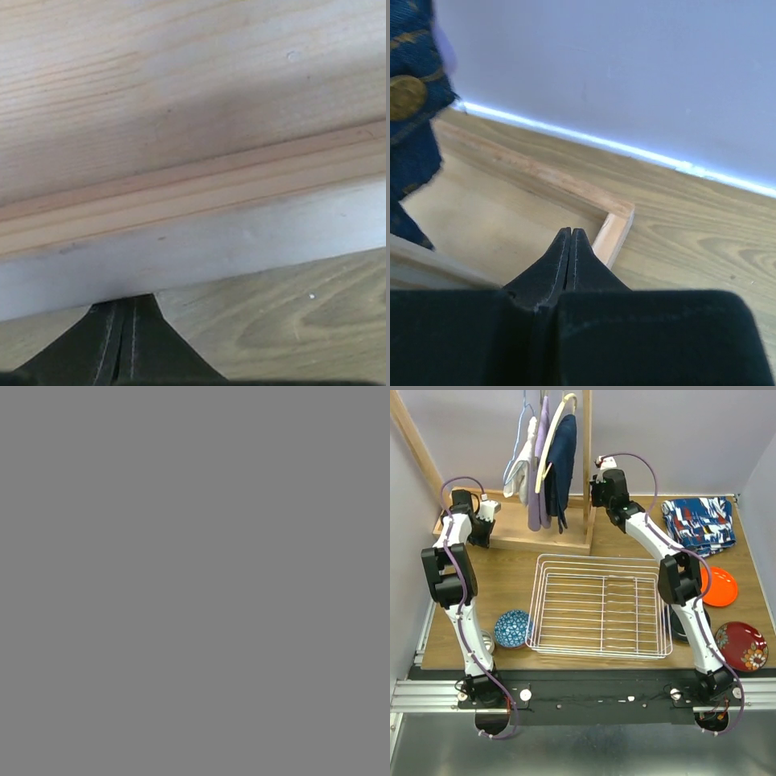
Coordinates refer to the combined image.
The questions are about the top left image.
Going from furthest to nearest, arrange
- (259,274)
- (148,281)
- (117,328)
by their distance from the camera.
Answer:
(259,274), (148,281), (117,328)

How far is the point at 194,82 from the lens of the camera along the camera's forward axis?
0.121 metres

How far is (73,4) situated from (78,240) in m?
0.052

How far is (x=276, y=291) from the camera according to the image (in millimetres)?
172

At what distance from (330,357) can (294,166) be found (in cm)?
9.1

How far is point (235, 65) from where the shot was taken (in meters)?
0.120

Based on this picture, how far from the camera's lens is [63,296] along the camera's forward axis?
11.9cm

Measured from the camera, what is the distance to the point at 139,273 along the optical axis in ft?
0.387

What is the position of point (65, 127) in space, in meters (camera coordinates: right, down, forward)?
(-0.031, -0.016, 0.122)

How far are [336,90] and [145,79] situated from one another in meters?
0.047

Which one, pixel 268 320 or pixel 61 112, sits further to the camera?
pixel 268 320

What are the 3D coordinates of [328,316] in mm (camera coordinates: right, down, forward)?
(47, 43, 176)

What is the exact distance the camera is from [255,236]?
0.117 metres

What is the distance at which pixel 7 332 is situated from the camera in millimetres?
173

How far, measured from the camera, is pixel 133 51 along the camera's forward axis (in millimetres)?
116

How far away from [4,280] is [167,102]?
0.058m
